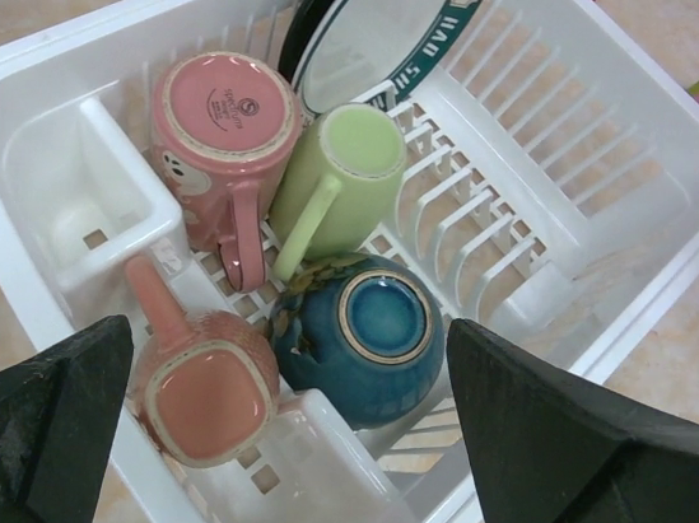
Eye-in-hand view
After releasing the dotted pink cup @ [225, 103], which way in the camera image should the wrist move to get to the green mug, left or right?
right
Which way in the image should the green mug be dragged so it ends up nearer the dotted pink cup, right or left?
left
